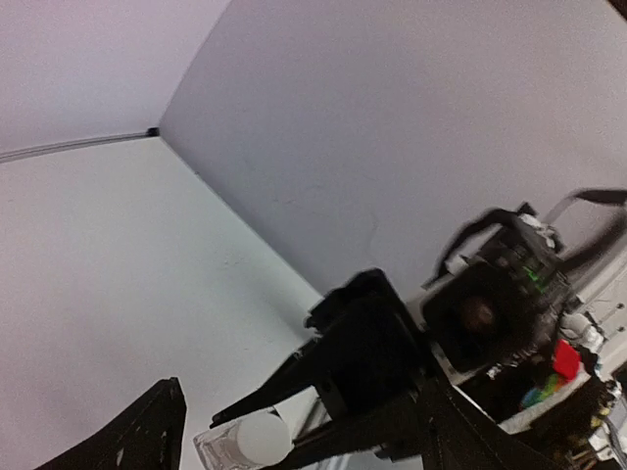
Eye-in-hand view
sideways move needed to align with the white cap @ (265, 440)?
0.015 m left
